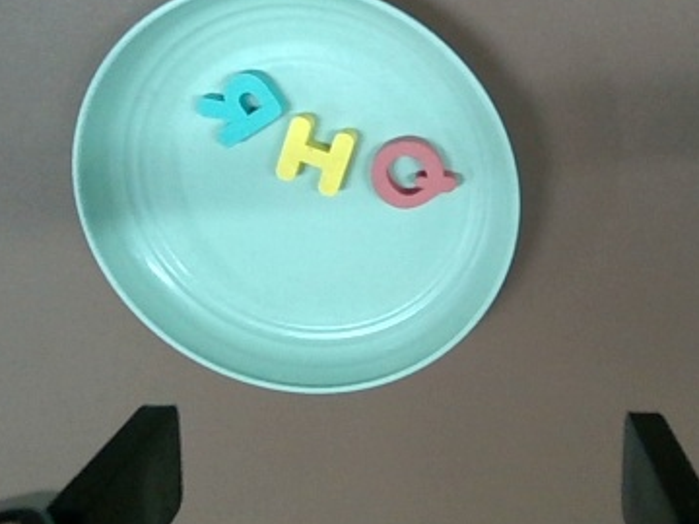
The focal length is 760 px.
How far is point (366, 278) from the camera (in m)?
0.366
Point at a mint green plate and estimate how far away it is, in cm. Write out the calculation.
Pixel: (292, 288)
Endpoints: (74, 184), (517, 184)
Size in the image = 517 − 74 = 443 px
True size ≈ 19.8 cm
Depth = focal length × true size / size in the image = 760 × 19.8 / 443 = 34.0 cm
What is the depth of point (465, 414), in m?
0.399
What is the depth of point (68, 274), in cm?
38.2
